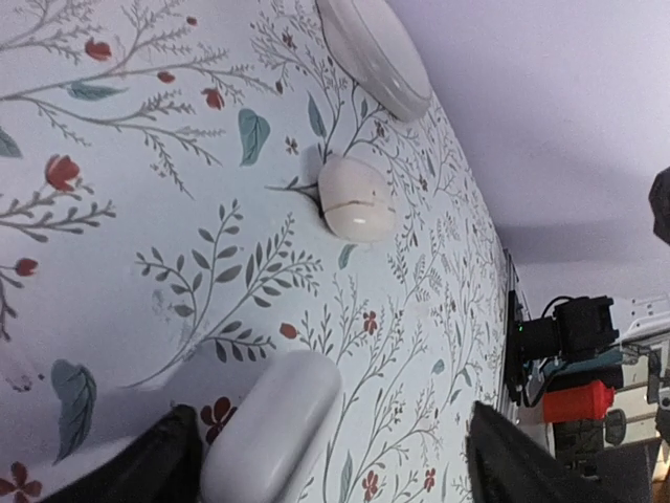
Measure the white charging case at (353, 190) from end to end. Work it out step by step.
Real size ~ 4.5 cm
Edge pixels: (346, 157), (366, 242)
Size in pixels = sqrt((366 - 346)**2 + (242 - 157)**2) = 87 px
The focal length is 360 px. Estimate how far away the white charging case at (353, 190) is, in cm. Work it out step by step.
Depth = focal length * real size / size in pixels = 360 * 4.5 / 87 = 18.6 cm
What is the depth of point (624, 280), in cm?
55.0
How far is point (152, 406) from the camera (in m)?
0.089
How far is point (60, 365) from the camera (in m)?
0.071
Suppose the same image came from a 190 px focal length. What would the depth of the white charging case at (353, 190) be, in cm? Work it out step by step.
Depth = focal length * real size / size in pixels = 190 * 4.5 / 87 = 9.8 cm
